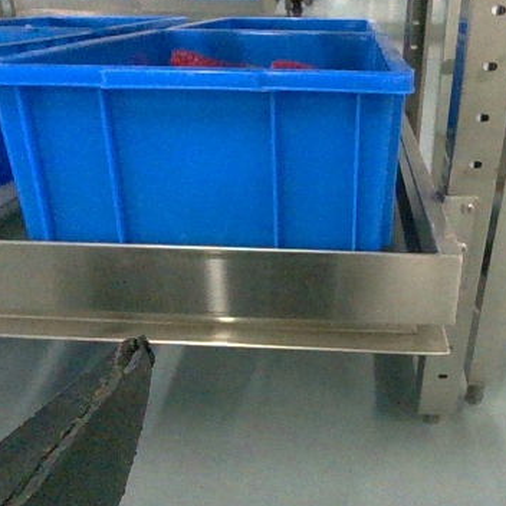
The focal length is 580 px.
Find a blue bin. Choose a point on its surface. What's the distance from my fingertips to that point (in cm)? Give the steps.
Where the fingertips would meet: pixel (378, 362), depth ≈ 10.1 cm
Blue bin: pixel (135, 148), depth ≈ 47.2 cm
Forward = object depth − fingertip depth = 47.2 − 10.1 = 37.1 cm
Right of the fingertips ≈ -16.6 cm
Down from the fingertips ≈ -9.2 cm
Distance = √(forward² + right² + down²) = √(37.1² + (-16.6)² + (-9.2)²) = 41.7 cm
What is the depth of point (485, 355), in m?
0.770
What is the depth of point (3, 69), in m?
0.439
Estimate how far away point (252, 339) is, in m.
0.532
